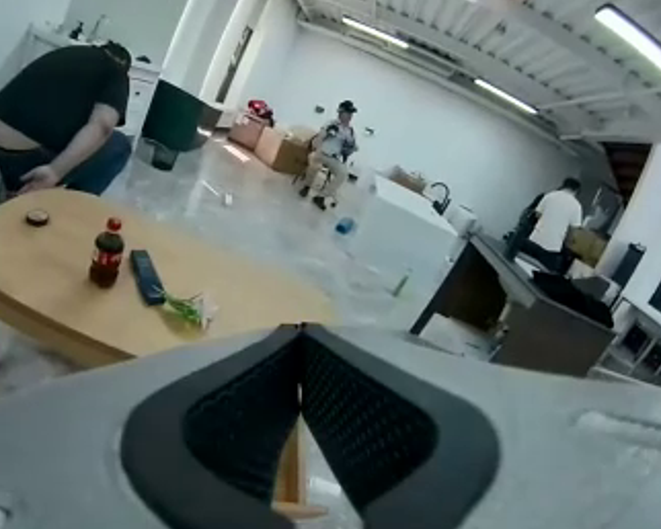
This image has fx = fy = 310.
Query: Estimate how far from the lens the table at (62, 281) is. No need to be exact.
Result: It's about 0.5 meters away.
Query: Looking at this photo, what's the depth of the point at (323, 230)? No need to be exact.
Result: The point at (323, 230) sits about 2.9 meters away.
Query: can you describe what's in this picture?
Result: a gripper with dark textured fingers points into a bright, white-walled room with three people, some tables and boxes, and a light wood table holding a cola bottle, a dark remote-like object and something green and leafy.
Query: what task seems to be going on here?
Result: it's not clear, but the gripper may be about to pick something up from the wooden table.
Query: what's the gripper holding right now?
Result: nothing, it looks empty
